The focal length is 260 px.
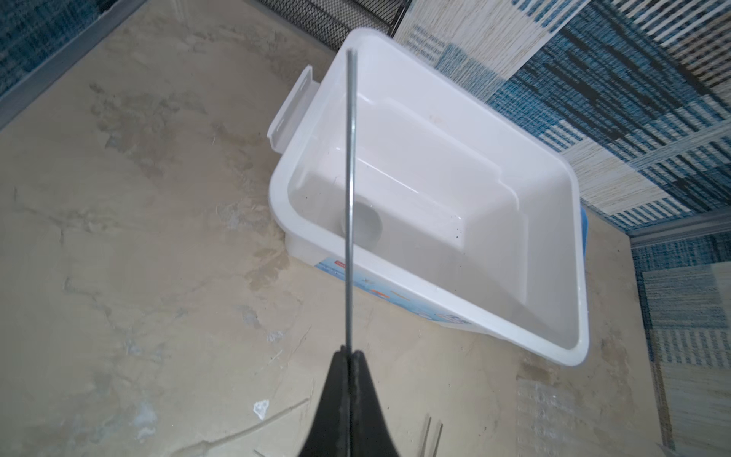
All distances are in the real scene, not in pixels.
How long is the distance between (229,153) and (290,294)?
0.203 meters

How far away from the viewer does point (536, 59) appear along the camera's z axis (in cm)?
43.7

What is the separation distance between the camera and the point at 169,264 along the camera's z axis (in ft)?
0.977

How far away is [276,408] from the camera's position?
291mm

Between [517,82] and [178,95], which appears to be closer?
[178,95]

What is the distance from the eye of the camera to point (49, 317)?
9.87 inches

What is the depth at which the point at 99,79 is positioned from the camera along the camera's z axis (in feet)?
1.095

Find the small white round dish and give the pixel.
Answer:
(362, 221)

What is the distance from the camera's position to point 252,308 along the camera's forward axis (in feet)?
1.026

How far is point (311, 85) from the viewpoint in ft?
0.862

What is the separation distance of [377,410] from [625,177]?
0.789 m

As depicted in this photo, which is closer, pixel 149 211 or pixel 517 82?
pixel 149 211

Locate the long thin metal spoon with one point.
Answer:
(349,198)

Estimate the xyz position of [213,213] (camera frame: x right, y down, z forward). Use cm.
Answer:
(-17.7, -0.9, 33.1)

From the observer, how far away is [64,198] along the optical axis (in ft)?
0.928

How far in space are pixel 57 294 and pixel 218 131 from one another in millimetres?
243

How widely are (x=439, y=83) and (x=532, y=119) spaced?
0.358 metres

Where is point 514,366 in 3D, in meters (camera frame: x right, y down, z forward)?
(0.266, 0.223, 0.416)

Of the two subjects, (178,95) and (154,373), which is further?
(178,95)
